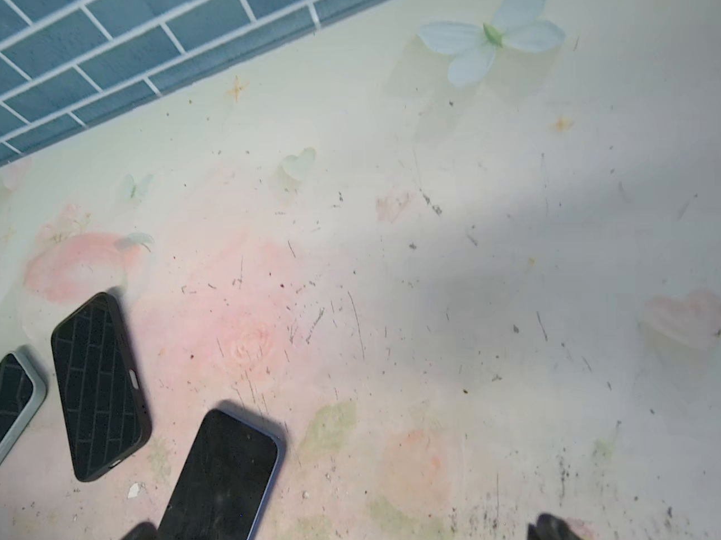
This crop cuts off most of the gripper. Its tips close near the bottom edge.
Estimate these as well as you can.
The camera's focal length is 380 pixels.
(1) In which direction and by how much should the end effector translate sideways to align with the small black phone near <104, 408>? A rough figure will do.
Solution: left 20 cm
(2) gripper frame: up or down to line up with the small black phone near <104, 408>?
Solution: down
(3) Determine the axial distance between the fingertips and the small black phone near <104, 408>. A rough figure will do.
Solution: 20 cm
